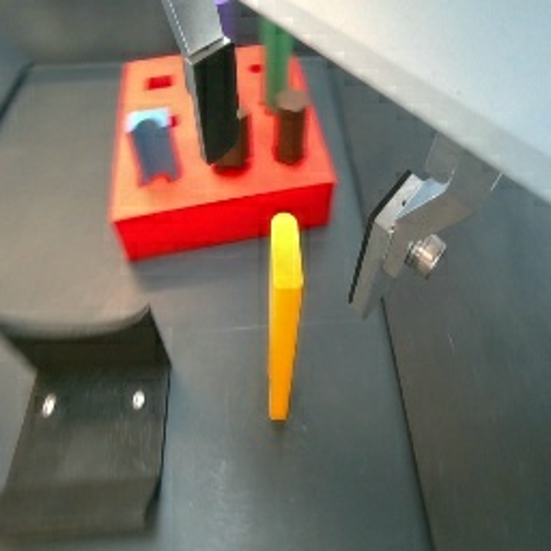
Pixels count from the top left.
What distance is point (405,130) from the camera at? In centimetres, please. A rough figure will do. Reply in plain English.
It's about 38 cm away.
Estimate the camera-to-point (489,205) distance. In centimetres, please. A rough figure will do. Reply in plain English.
The camera is 28 cm from point (489,205).
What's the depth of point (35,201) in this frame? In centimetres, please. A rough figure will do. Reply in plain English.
It's about 41 cm away.
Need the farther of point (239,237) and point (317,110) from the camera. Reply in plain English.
Point (317,110) is deeper.
